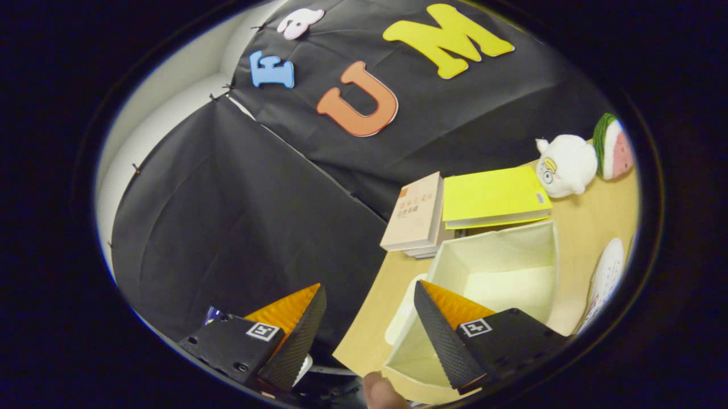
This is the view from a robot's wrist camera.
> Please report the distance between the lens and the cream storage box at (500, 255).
Roughly 25.7 cm.
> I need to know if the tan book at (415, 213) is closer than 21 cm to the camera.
No.
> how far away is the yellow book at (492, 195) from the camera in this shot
Roughly 36.5 cm.
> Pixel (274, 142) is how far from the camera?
Roughly 73.7 cm.
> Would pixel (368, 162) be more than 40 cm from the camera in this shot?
Yes.
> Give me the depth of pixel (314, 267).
Roughly 75.7 cm.
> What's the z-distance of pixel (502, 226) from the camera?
Roughly 36.7 cm.
